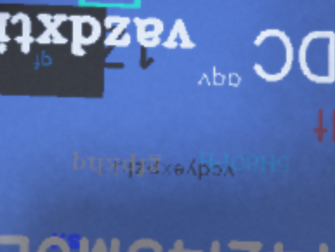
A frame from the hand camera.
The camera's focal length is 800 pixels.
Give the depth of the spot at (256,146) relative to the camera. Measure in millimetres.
222
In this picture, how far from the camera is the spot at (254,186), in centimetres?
22.1
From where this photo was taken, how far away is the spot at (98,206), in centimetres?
22.2
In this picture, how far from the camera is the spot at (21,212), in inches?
8.8
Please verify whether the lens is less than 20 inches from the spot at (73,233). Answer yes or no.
yes
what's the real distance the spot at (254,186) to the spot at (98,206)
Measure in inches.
1.7
